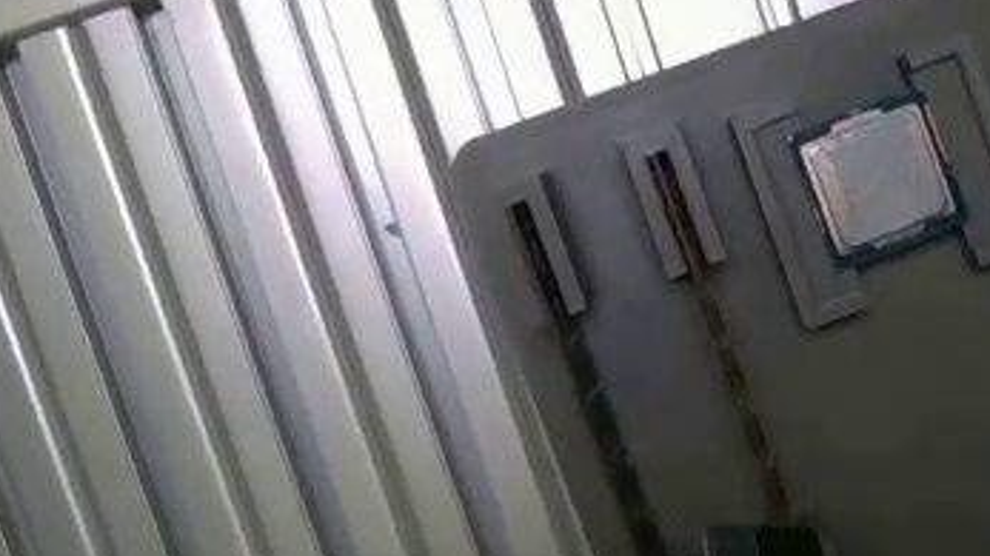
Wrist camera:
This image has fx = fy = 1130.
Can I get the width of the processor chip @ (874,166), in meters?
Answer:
0.033 meters
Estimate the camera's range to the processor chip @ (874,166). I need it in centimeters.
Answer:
28.5 centimeters
